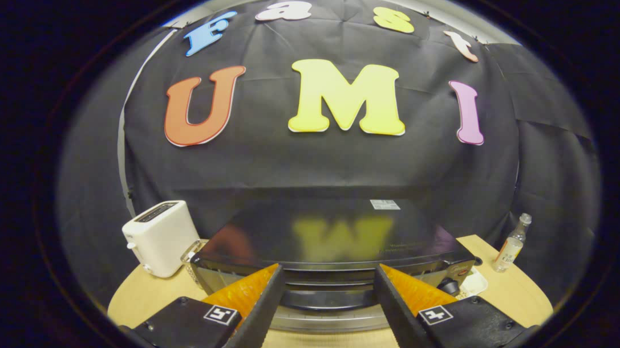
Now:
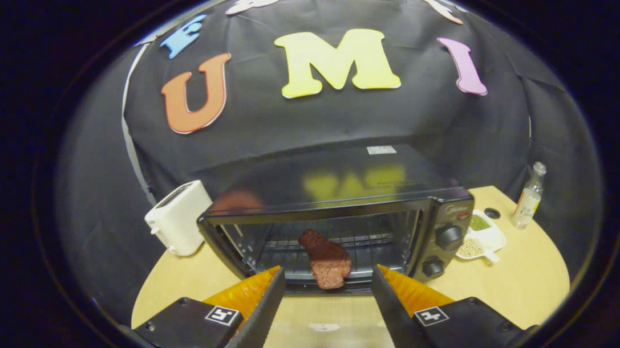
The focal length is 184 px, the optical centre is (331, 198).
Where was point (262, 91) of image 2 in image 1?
[268, 118]
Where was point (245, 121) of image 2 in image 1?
[244, 147]
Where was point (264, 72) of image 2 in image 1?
[275, 97]
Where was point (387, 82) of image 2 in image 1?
[392, 129]
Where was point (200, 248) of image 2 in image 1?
[178, 272]
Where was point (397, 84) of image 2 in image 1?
[401, 131]
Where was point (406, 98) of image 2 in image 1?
[407, 147]
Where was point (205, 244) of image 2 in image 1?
[184, 269]
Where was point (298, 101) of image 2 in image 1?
[302, 135]
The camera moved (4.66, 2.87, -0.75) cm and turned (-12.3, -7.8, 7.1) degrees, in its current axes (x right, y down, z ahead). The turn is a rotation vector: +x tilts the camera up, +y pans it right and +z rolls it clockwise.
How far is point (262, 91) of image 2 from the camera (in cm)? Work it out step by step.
Match in image 1: (268, 118)
Lens distortion: too large to triangulate
Estimated depth ≈ 43.0 cm
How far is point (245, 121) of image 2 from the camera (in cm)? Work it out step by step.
Match in image 1: (244, 147)
Lens distortion: too large to triangulate
Estimated depth ≈ 46.7 cm
